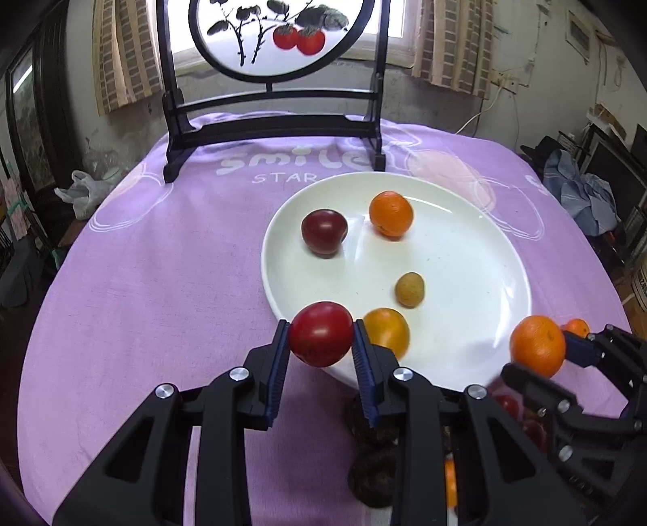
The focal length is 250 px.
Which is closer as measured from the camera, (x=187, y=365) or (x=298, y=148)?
(x=187, y=365)

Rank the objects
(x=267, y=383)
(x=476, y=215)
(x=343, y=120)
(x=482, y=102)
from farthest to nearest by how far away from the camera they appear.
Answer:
(x=482, y=102)
(x=343, y=120)
(x=476, y=215)
(x=267, y=383)

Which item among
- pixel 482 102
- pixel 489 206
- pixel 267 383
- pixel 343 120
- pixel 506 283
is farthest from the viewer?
pixel 482 102

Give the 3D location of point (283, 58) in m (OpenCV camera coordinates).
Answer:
(-0.052, -0.302, 0.263)

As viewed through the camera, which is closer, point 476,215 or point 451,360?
point 451,360

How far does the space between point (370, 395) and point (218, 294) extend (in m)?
0.17

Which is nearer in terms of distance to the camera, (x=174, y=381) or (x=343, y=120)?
(x=174, y=381)

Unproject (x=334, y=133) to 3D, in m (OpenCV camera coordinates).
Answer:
(0.023, -0.219, 0.367)

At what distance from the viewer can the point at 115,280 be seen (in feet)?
0.66

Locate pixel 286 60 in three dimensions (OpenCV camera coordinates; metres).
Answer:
(-0.049, -0.297, 0.266)

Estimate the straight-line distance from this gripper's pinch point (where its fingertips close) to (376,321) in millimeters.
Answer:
41

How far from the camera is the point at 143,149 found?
865 mm

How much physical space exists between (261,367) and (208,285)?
150 mm

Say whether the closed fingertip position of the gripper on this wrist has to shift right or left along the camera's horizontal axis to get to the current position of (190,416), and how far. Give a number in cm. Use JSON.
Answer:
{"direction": "left", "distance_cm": 4.2}

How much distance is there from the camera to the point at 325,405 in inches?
5.99

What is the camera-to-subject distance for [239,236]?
9.76 inches

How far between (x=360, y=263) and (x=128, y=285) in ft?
0.78

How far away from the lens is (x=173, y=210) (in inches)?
10.68

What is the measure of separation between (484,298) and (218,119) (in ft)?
1.89

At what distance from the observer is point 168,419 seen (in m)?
0.05

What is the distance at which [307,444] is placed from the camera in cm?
13.5

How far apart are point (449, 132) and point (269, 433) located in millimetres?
1218

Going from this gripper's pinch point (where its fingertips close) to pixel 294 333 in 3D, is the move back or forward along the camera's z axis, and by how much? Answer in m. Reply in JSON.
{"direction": "back", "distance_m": 0.023}

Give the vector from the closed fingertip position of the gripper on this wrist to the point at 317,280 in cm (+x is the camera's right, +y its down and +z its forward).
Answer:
(-0.2, -2.3, 8.2)

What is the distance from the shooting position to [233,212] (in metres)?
0.27

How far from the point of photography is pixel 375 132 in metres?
0.34

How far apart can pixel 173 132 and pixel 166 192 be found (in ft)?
0.39
